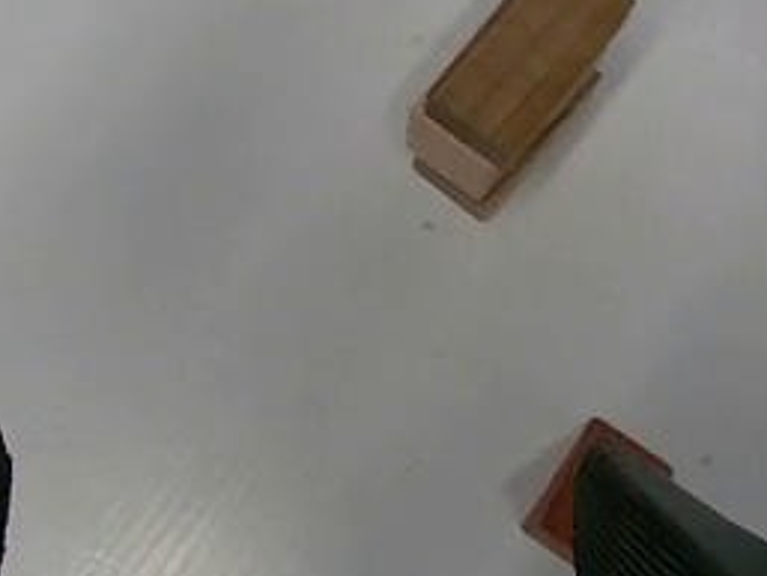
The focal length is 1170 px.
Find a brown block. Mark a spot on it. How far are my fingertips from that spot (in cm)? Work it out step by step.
Where the fingertips would meet: pixel (283, 457), depth ~ 14.9 cm
Brown block: pixel (523, 73), depth ~ 32.2 cm
Forward = object depth - fingertip depth = 32.2 - 14.9 = 17.3 cm
Right of the fingertips ~ 5.9 cm
Down from the fingertips ~ -8.5 cm
Straight-line distance = sqrt(forward**2 + right**2 + down**2) = sqrt(17.3**2 + 5.9**2 + (-8.5)**2) = 20.2 cm
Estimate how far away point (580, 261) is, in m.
0.37
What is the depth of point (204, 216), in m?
0.38
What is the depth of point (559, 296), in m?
0.37
